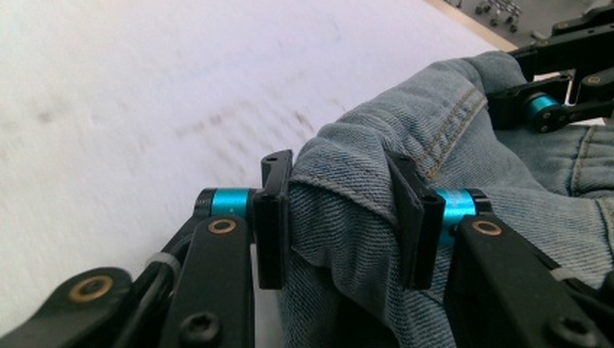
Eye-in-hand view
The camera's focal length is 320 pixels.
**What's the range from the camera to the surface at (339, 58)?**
24.8 cm

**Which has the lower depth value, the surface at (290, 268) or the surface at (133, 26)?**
the surface at (290, 268)

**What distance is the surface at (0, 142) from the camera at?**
12.9 cm

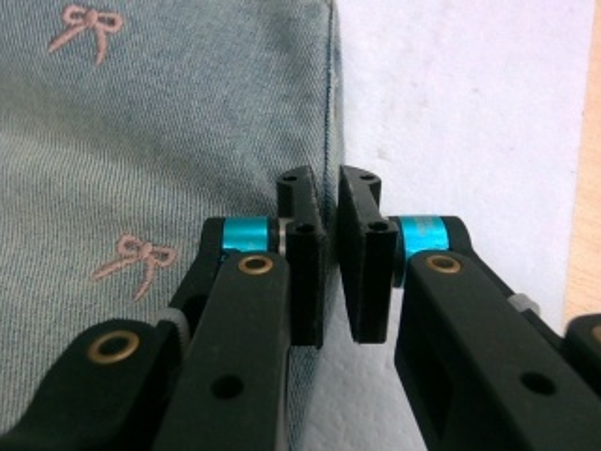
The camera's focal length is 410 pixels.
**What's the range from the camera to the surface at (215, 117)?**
11.9 cm

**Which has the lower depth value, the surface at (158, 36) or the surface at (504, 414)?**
the surface at (504, 414)

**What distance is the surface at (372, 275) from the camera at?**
8.2 cm

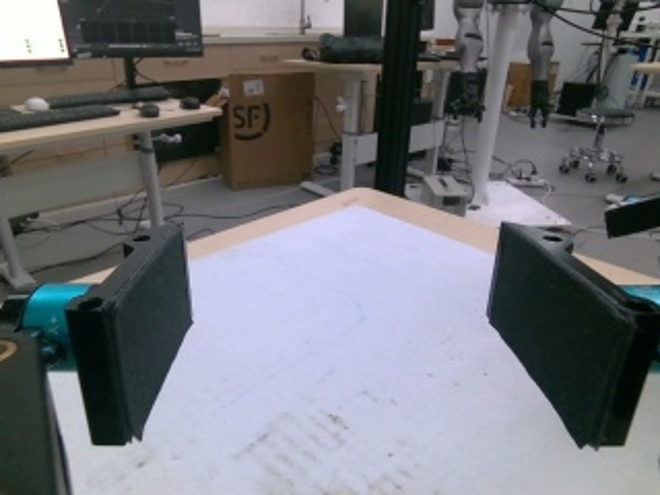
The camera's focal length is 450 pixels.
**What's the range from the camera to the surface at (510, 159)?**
327.9 cm

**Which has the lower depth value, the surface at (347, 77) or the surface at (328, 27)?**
the surface at (347, 77)

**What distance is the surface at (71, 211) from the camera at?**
230.8 cm

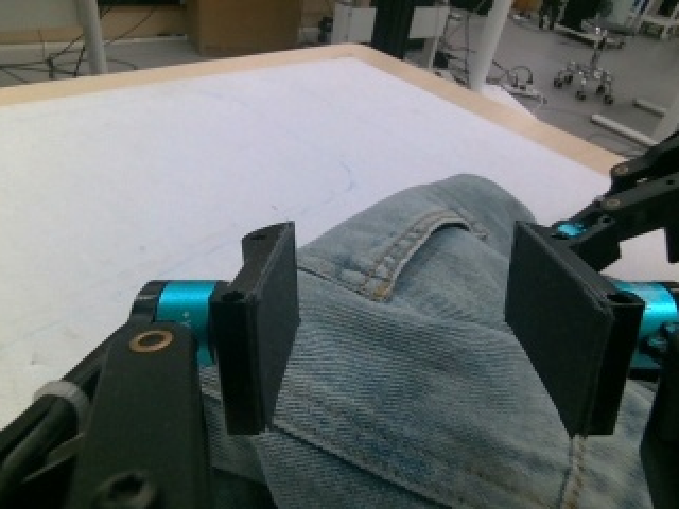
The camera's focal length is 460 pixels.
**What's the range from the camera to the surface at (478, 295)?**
15.8 cm

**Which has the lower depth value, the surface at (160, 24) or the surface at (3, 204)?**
the surface at (3, 204)

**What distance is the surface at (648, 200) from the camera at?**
17.9 cm

